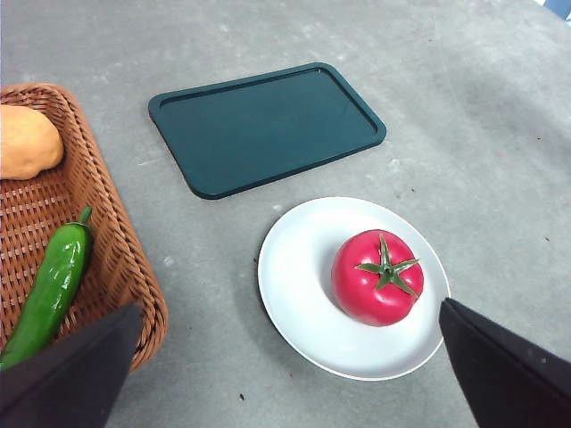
distance camera to the basket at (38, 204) - 0.372 metres.
left or right from the gripper to the plate at (353, 349) - Right.
Wrist-cam up/down from the gripper axis toward the plate at (353, 349) - Down.
the plate at (353, 349) forward distance from tips along the gripper's axis - 0.187 metres.
required lateral move for the green pepper - Left.
the tomato forward separation from the gripper tips along the gripper's axis - 0.187 metres.
the green pepper depth from viewpoint - 0.310 metres.
